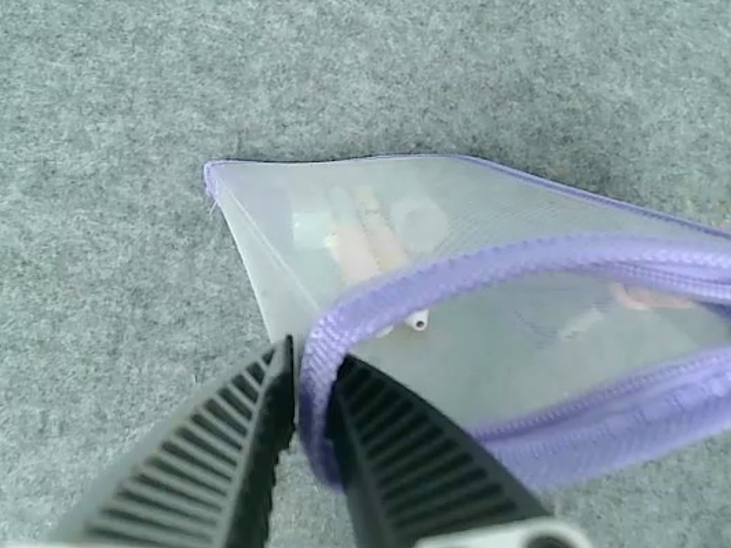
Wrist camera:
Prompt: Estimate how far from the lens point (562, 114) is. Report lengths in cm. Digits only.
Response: 30.0

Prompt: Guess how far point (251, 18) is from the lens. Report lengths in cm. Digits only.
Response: 27.6

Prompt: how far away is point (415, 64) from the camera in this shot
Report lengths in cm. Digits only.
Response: 28.9

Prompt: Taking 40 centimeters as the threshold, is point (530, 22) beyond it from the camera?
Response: no

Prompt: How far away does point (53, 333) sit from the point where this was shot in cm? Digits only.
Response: 26.6

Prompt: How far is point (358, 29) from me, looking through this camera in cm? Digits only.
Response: 28.3

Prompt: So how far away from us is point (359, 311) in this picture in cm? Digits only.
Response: 11.6

